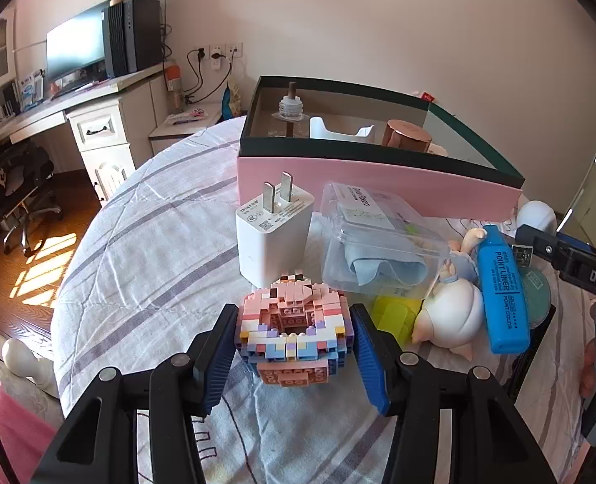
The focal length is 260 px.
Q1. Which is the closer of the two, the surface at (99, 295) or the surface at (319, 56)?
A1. The surface at (99, 295).

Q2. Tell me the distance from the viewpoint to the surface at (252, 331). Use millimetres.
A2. 99 mm.

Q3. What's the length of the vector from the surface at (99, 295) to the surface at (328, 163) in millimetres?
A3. 173 mm.

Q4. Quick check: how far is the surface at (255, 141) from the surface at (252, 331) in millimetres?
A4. 117 mm.

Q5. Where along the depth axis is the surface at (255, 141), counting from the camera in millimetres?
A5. 156 mm.

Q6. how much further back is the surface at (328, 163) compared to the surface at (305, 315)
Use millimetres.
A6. 57 mm.

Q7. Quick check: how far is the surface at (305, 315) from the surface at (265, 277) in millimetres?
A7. 34 mm.

